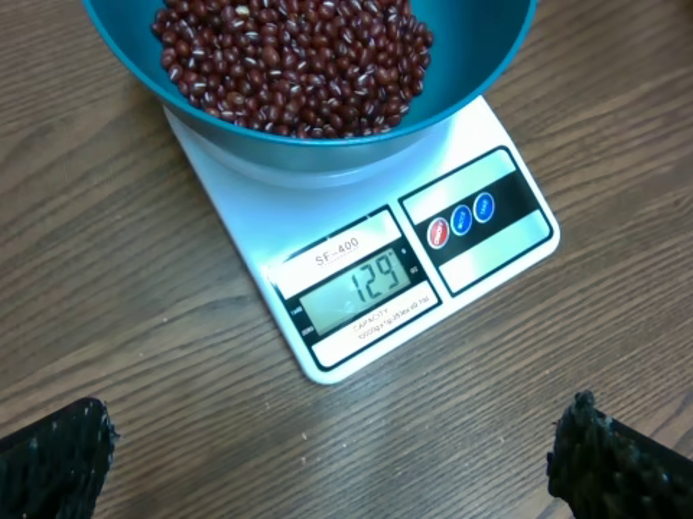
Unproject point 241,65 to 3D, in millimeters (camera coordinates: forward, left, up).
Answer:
(203, 45, 84)

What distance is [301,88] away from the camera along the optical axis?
0.204m

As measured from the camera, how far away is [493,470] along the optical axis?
22.9 centimetres

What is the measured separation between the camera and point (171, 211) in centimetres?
24.0

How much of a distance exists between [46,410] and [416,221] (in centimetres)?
19.4

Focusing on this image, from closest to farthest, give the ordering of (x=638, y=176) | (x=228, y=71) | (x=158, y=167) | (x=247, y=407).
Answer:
(x=228, y=71), (x=247, y=407), (x=158, y=167), (x=638, y=176)

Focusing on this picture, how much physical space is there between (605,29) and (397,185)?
19.2 cm

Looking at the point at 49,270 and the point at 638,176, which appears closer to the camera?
the point at 49,270

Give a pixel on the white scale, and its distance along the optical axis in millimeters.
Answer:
(354, 274), 224 millimeters

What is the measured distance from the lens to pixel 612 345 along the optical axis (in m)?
0.252

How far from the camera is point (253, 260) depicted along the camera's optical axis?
21.9 centimetres

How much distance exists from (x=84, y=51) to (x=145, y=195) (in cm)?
9.3

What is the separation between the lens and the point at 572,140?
27.8cm

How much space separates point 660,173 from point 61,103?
13.51 inches

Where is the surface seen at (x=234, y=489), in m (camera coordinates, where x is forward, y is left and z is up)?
(0.213, 0.052, -0.106)

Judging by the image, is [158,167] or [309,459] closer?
[309,459]

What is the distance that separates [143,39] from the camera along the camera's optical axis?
195 mm

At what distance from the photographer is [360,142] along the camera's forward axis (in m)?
0.148
